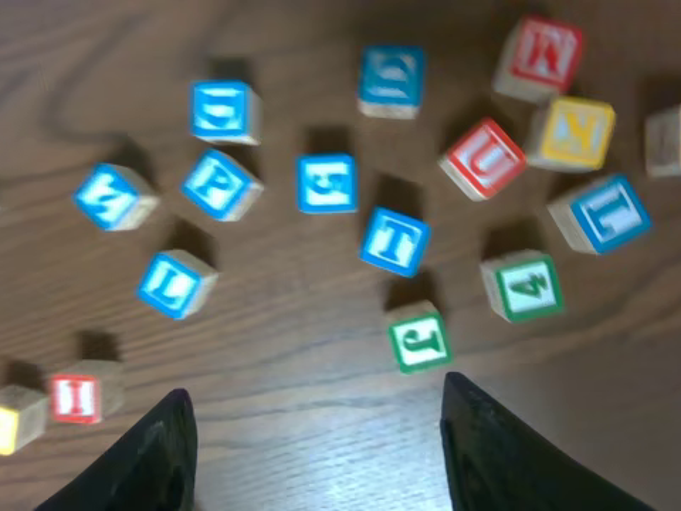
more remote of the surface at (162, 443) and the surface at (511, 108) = surface at (511, 108)
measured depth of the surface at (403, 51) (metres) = 0.243
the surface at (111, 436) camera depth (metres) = 0.303
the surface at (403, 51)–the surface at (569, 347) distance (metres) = 0.194
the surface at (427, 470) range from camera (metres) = 0.292
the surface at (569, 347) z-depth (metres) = 0.282
